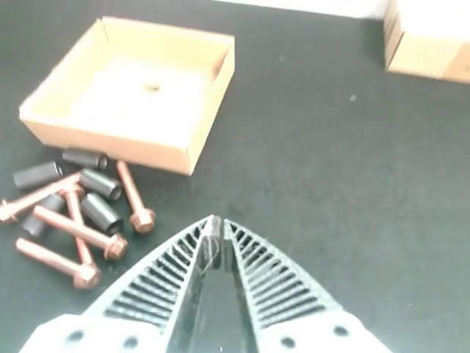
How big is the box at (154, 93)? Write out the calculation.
Actual size ~ 16.5 cm
Opposite edges: (51, 71), (218, 107)
Size in pixels = sqrt((218 - 51)**2 + (107 - 71)**2) = 171 px
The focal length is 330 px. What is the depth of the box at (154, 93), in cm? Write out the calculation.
Distance from the camera = focal length * actual size / size in pixels = 330 * 16.5 / 171 = 31.8 cm
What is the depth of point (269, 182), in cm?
30.3
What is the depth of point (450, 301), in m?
0.250
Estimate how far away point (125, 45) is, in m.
0.396
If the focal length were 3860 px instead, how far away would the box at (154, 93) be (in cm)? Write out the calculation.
Distance from the camera = focal length * actual size / size in pixels = 3860 * 16.5 / 171 = 372.5 cm
